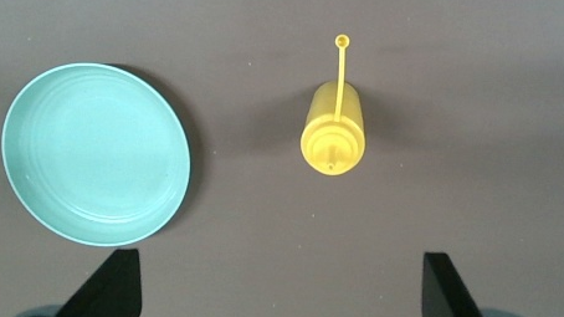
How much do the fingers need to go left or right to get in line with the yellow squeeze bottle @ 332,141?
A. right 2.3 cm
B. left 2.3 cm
A

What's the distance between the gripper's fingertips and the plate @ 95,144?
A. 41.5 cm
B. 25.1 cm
A

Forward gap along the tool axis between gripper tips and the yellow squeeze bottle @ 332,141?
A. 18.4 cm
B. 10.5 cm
A

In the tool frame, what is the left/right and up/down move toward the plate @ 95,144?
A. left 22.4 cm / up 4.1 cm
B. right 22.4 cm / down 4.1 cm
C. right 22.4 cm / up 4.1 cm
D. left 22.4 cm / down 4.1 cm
D

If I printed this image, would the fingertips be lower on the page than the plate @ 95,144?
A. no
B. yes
B

